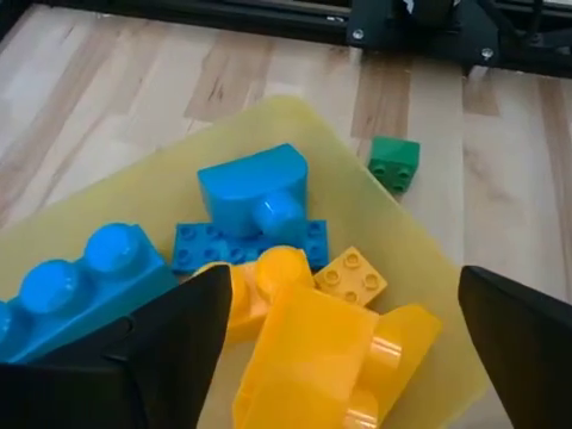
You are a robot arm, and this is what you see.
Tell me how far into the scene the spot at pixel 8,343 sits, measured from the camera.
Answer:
Close to 7.2 in.
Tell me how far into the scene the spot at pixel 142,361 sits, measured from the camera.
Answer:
Close to 2.5 in.
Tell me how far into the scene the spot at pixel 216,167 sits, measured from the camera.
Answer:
Close to 9.3 in.
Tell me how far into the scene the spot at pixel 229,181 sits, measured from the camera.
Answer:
Close to 9.0 in.
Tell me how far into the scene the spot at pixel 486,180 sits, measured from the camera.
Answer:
Close to 10.8 in.
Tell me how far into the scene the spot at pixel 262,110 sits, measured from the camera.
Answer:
Close to 9.2 in.
